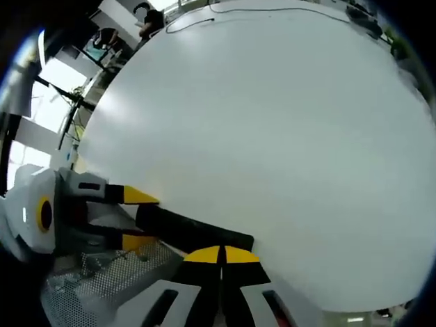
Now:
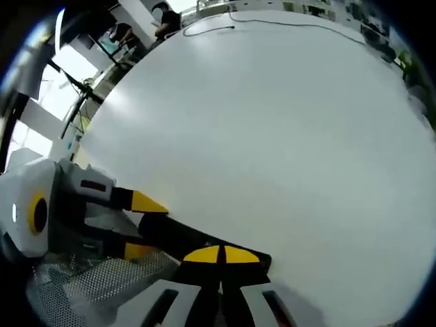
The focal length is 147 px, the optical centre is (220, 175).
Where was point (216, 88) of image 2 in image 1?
[199, 80]
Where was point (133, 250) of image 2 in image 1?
[131, 240]
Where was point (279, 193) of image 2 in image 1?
[264, 175]
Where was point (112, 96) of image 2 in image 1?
[104, 100]
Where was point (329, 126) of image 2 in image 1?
[313, 106]
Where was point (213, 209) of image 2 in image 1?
[201, 196]
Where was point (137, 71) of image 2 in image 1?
[125, 73]
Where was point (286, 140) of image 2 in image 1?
[267, 123]
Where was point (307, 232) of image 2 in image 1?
[295, 213]
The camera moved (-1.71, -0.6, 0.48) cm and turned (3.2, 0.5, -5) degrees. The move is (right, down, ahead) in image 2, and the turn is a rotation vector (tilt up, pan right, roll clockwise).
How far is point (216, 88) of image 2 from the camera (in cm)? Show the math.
In image 1: (199, 80)
Lens distortion: too large to triangulate
Depth ≈ 21.2 cm
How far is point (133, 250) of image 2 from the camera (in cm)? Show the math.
In image 1: (131, 240)
Lens distortion: too large to triangulate
Depth ≈ 11.8 cm
